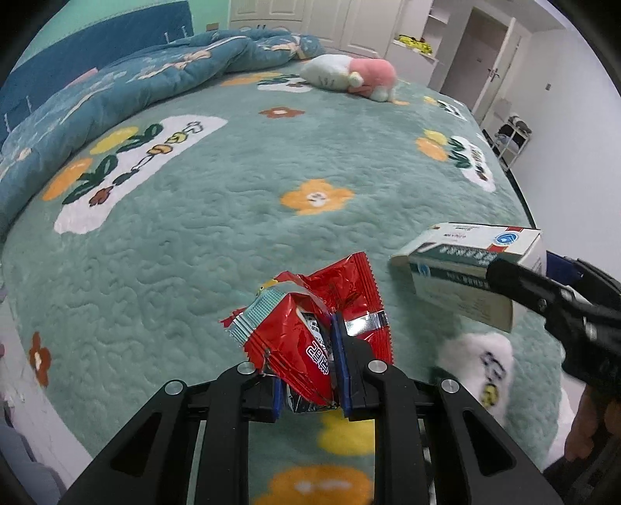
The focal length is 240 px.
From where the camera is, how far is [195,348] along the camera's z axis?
162 millimetres

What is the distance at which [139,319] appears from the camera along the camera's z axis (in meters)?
0.16

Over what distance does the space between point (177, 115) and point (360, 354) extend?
547 mm

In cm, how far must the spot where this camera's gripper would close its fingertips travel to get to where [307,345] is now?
4.5

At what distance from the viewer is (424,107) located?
605 mm

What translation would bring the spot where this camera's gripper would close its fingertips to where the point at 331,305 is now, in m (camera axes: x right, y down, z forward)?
(0.013, -0.012, 0.012)

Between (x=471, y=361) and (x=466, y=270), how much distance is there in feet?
0.38

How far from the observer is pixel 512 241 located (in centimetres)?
11.4

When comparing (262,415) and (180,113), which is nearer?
(262,415)

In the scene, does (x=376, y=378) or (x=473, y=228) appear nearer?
(x=376, y=378)

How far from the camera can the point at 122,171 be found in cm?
26.3

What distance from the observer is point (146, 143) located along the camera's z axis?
1.010ft

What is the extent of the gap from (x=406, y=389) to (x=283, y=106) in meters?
0.54

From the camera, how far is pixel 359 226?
0.25 meters

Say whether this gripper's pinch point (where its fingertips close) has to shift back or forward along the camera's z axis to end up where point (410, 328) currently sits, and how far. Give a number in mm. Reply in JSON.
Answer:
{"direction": "forward", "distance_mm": 65}

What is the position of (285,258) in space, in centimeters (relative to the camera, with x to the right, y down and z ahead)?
(-2.2, -0.8, 21.7)

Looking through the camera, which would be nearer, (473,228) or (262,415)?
(262,415)

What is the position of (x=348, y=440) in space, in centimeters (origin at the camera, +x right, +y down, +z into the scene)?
(2.9, 12.7, 14.1)

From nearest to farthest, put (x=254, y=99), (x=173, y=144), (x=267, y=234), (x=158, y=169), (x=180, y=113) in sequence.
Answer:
(x=267, y=234) → (x=158, y=169) → (x=173, y=144) → (x=180, y=113) → (x=254, y=99)

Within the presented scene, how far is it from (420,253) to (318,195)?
15.0 centimetres

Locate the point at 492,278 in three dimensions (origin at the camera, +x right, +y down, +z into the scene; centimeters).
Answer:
(10.2, 0.6, 10.4)

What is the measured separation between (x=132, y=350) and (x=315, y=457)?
0.17 meters

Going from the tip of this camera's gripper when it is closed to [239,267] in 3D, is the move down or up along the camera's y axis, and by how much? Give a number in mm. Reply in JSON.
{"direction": "up", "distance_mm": 35}

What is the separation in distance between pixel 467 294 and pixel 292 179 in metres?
0.23

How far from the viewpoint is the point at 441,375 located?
0.17 m

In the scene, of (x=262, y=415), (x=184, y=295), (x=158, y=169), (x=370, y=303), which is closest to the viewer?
(x=262, y=415)

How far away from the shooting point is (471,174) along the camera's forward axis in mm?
372
